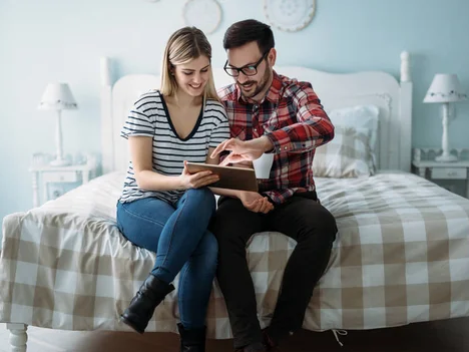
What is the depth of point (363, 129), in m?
3.926
